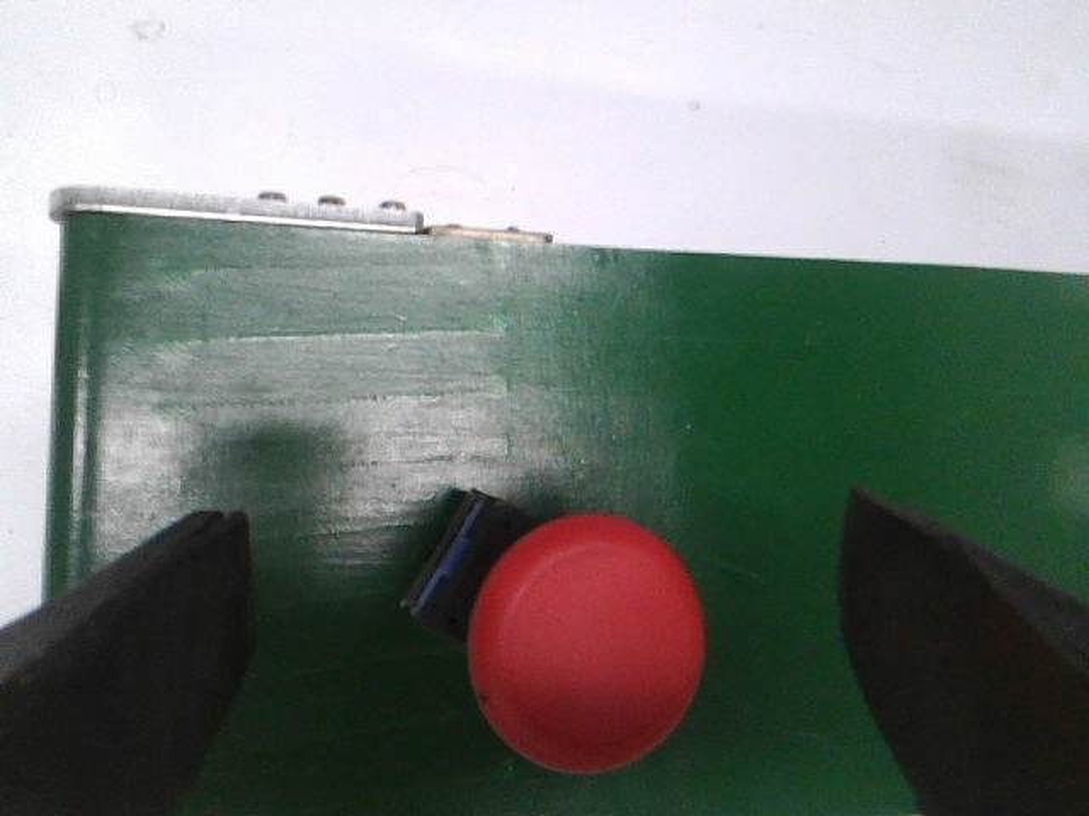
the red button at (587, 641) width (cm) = 4
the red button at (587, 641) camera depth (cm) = 14
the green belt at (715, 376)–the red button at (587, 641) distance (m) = 0.10
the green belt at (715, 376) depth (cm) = 22
